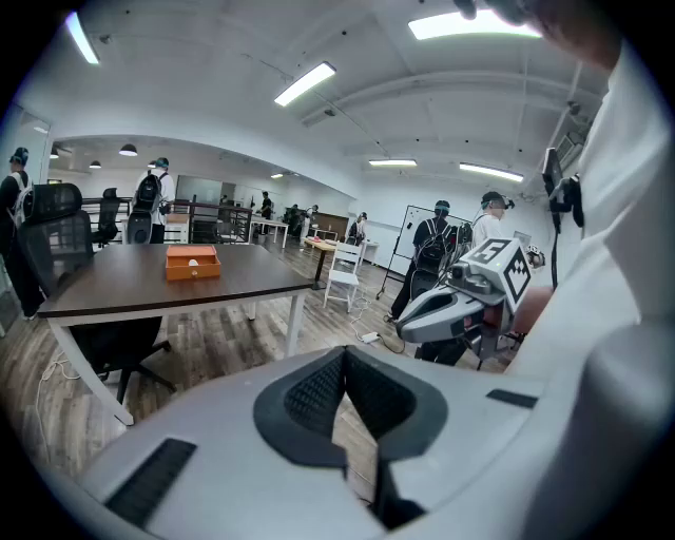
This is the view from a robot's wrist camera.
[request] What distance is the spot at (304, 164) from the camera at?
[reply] It's roughly 373.4 cm from the lens.
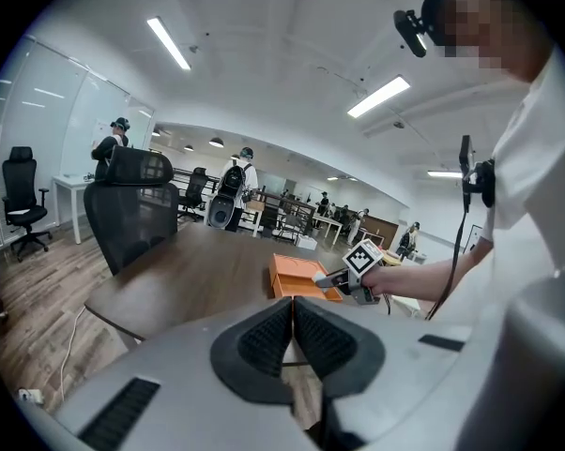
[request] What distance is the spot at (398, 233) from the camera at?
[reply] It's roughly 417.2 cm from the lens.
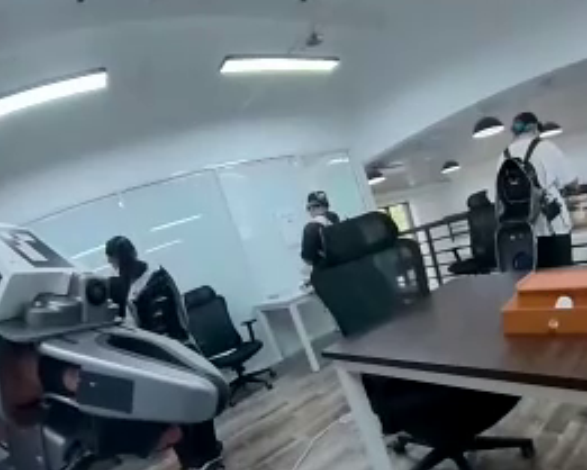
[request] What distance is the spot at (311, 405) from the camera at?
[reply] It's roughly 236.5 cm from the lens.
